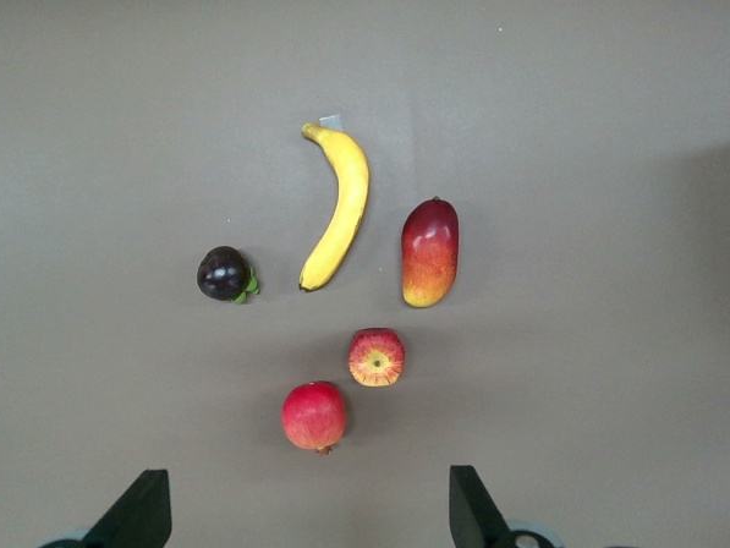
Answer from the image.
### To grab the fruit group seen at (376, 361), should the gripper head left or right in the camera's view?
Right.

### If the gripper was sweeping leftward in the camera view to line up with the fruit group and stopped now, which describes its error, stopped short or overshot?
Overshot.

